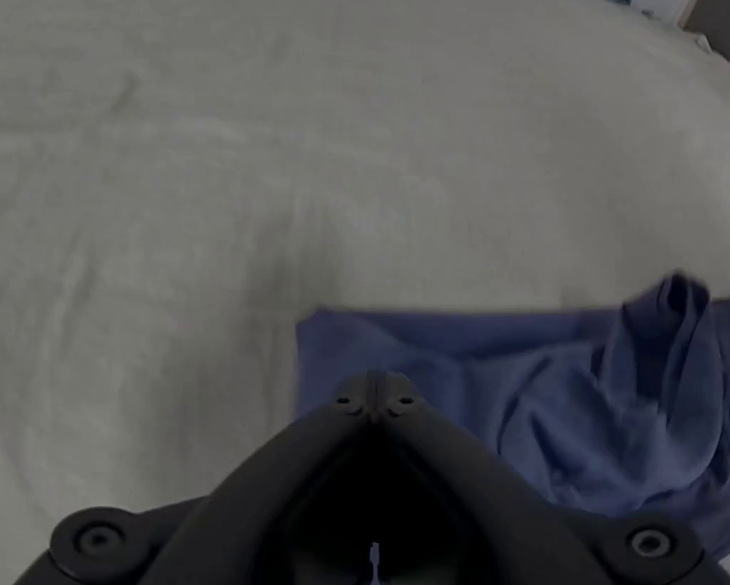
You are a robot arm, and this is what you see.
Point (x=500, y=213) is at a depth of 24.5 centimeters.
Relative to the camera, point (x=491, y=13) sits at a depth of 43.8 centimeters.
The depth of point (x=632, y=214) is 27.3 centimeters.
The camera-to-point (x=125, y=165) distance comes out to 20.9 centimeters.
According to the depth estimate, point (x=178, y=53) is 27.2 centimeters from the camera.
